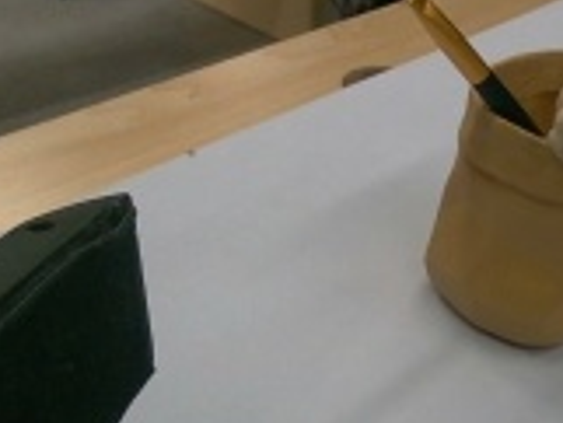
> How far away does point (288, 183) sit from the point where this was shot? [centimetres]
About 34.0 centimetres from the camera.
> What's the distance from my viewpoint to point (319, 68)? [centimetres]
About 48.1 centimetres.
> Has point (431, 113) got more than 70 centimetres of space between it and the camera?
No.
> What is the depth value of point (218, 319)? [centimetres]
I'd say 27.1 centimetres.
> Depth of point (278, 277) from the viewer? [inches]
It's 11.3 inches away.
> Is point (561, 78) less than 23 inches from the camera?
Yes.
